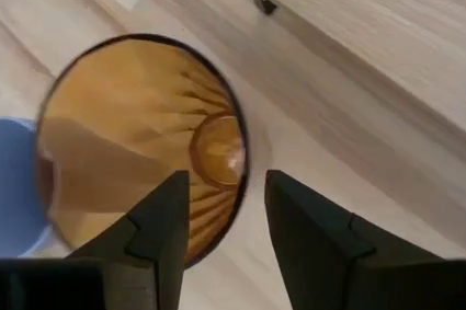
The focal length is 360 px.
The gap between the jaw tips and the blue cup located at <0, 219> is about 169 mm.
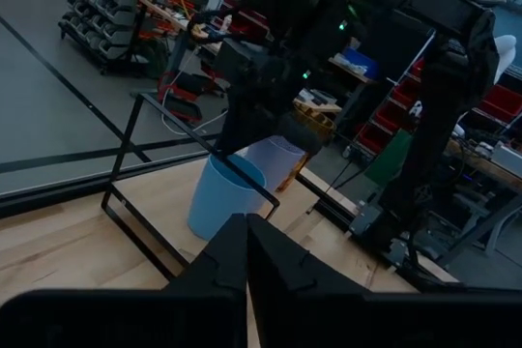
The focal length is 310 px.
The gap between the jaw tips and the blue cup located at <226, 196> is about 250 mm.
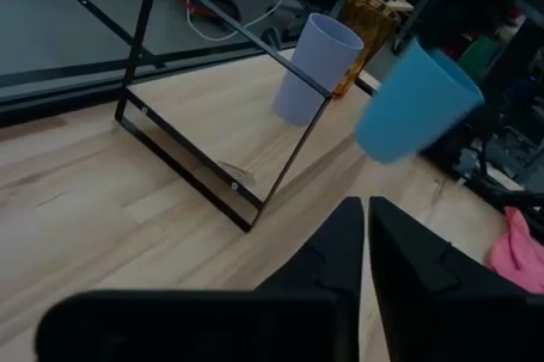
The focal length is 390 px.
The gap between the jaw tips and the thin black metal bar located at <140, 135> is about 389 mm.
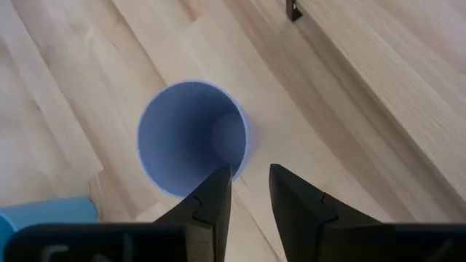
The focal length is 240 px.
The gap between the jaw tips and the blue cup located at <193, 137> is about 135 mm.
